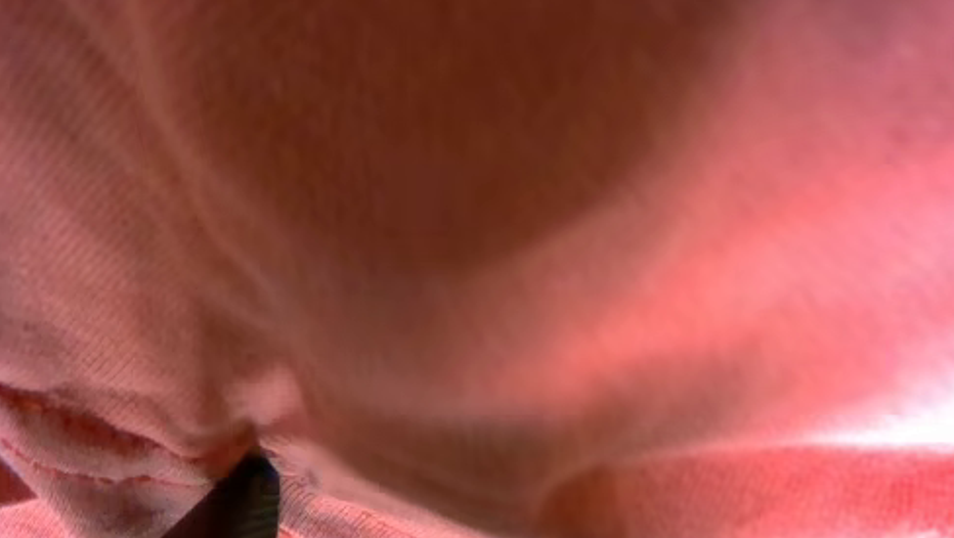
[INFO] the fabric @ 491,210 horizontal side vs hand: right
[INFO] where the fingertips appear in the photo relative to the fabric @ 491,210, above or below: below
